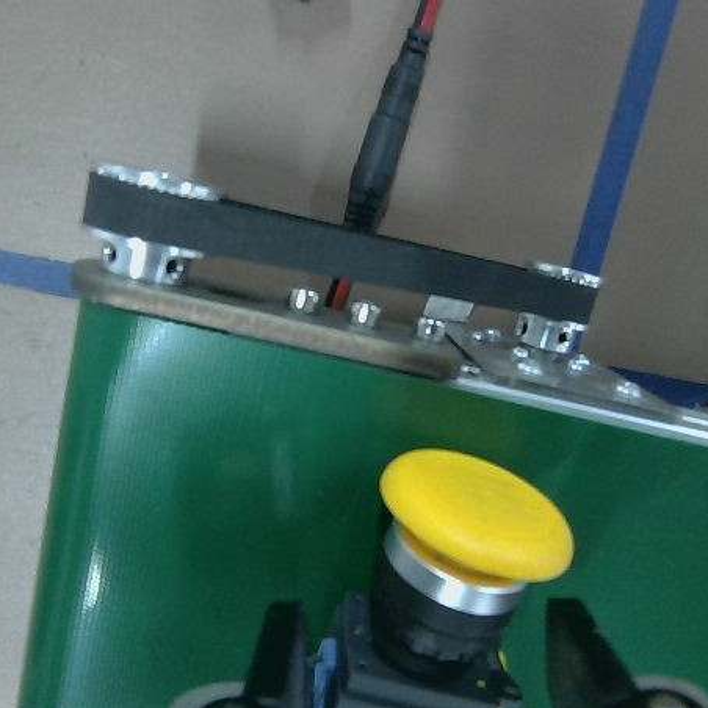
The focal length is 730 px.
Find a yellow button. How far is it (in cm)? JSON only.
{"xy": [475, 512], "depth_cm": 13.8}
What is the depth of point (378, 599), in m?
0.147
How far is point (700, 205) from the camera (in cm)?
22.3
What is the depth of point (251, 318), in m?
0.146
